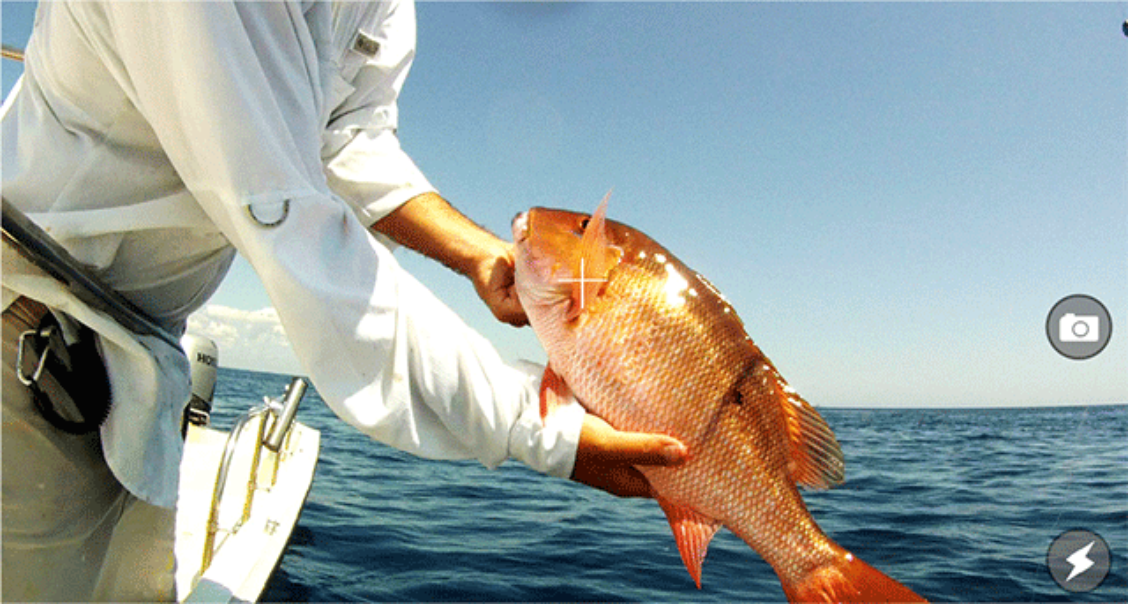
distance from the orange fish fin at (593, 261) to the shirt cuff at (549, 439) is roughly 28.4 centimetres
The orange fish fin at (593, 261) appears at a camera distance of 118.4 centimetres.
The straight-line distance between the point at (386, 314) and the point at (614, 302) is 38.3 centimetres.
